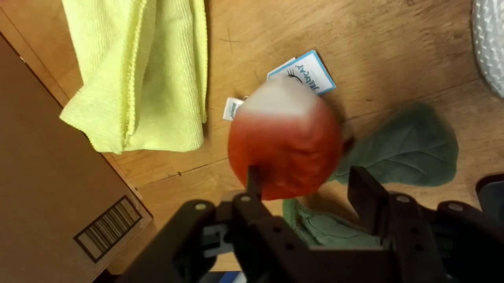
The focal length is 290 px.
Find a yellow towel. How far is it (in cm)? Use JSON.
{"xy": [135, 107], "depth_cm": 19.3}
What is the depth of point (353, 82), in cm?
20.2
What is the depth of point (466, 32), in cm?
16.4
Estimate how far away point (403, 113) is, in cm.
19.2
